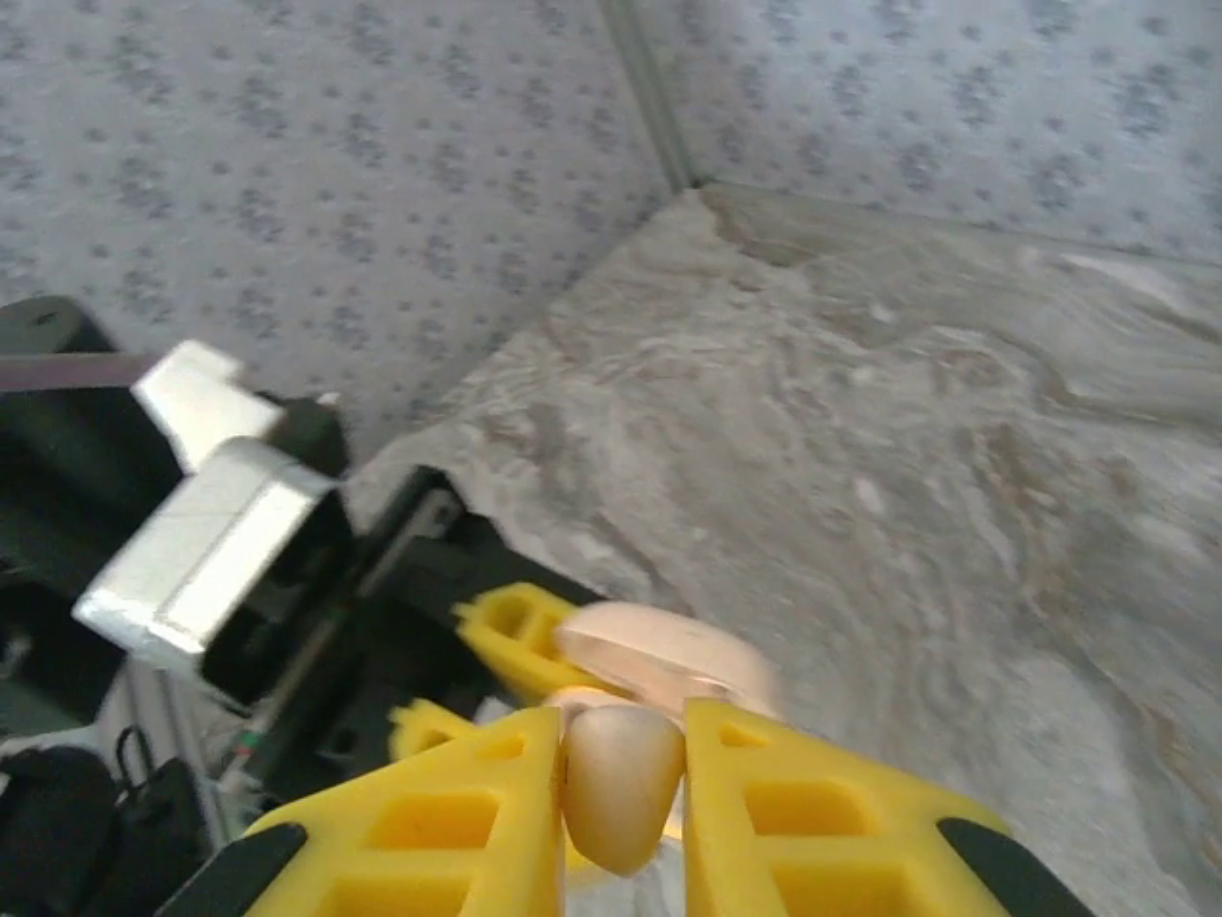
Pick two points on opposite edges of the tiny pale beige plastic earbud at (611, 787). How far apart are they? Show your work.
Real size ≈ 1.9 cm
Edges: (588, 858), (638, 708)
Size in pixels = √((638 − 588)² + (858 − 708)²) = 158 px
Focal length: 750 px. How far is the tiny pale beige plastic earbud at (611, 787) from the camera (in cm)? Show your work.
Depth = focal length × real size ÷ size in pixels = 750 × 1.9 ÷ 158 = 9.0 cm
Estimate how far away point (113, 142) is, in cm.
57.3
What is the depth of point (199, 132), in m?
0.602
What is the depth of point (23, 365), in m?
0.176
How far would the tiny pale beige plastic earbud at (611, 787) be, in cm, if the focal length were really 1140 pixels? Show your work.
Depth = focal length × real size ÷ size in pixels = 1140 × 1.9 ÷ 158 = 13.7 cm
